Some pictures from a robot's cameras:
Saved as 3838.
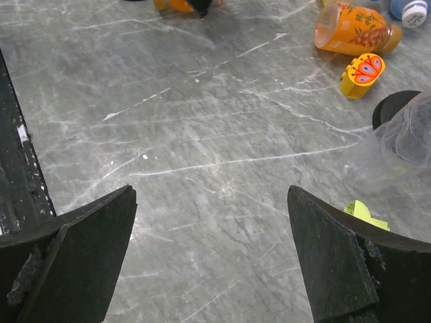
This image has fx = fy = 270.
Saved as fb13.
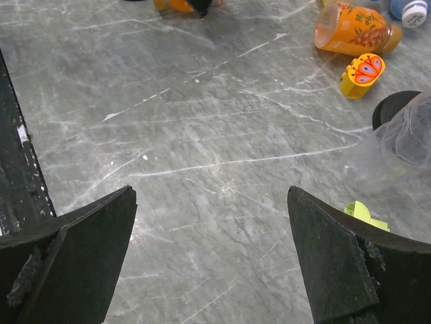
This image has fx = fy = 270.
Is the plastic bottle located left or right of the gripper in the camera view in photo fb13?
Right.
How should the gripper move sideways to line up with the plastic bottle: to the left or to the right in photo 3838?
Right.
